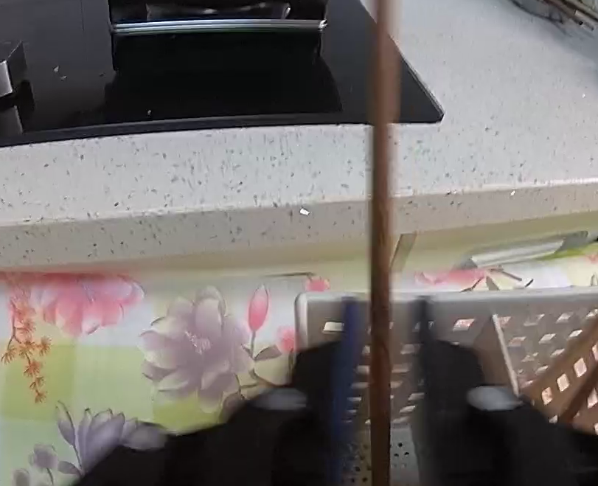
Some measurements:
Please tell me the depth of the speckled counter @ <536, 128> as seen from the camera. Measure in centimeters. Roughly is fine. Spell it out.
Thirty-four centimetres
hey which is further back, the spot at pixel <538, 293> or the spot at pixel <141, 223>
The spot at pixel <141, 223>
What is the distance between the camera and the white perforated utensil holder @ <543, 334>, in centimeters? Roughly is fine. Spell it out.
Eighteen centimetres
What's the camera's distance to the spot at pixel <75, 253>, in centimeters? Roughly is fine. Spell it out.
Twenty-five centimetres
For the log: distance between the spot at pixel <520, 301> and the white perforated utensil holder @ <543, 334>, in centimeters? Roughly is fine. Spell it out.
Three centimetres
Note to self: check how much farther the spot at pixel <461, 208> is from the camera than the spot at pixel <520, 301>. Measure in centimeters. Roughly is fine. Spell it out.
Thirteen centimetres
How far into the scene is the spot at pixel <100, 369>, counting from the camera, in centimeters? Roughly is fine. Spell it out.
Twenty-eight centimetres
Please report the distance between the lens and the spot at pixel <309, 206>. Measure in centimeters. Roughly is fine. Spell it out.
Twenty-six centimetres
